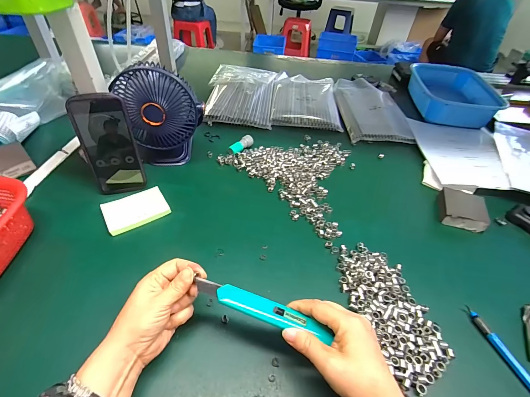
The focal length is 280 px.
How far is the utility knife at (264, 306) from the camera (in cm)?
28.8
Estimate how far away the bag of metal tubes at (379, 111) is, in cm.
78.1
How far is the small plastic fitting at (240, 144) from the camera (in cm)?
60.7
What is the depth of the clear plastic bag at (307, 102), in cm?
81.6
